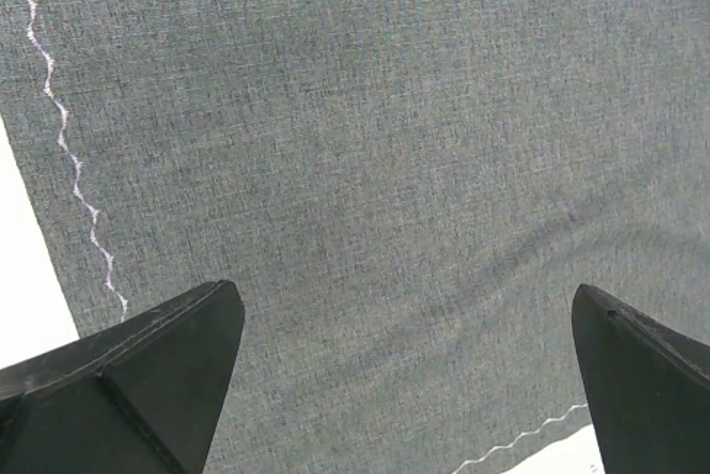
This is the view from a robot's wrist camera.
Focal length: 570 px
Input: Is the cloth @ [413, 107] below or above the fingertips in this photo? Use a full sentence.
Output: The cloth @ [413, 107] appears above the fingertips in the photo.
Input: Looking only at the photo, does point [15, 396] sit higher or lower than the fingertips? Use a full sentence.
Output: Point [15, 396] is lower in the photo.
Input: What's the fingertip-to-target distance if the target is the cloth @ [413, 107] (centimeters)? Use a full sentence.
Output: The straight-line distance between the gripper tips and the cloth is 17.1 centimetres.
